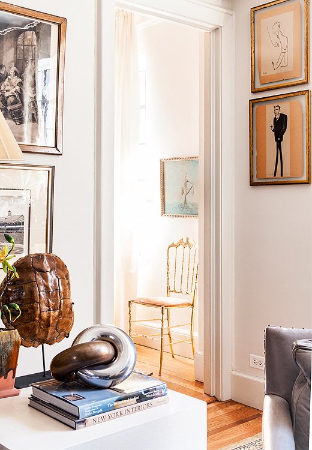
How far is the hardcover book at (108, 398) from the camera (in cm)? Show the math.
Endpoints: (36, 398), (166, 386)
Physical size: about 34.3 cm
Size in the image = sqrt((166 - 36)^2 + (398 - 386)^2) = 131 px
Focal length: about 530 px
Distance = focal length * physical size / size in the image = 530 * 34.3 / 131 = 138.8 cm
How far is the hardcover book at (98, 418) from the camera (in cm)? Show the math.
Endpoints: (28, 401), (168, 402)
Physical size: about 35.8 cm
Size in the image = sqrt((168 - 28)^2 + (402 - 401)^2) = 140 px
Distance = focal length * physical size / size in the image = 530 * 35.8 / 140 = 135.5 cm
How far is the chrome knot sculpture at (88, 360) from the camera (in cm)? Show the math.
Endpoints: (51, 360), (136, 360)
Physical size: about 22.5 cm
Size in the image = 136 - 51 = 85 px
Distance = focal length * physical size / size in the image = 530 * 22.5 / 85 = 140.3 cm
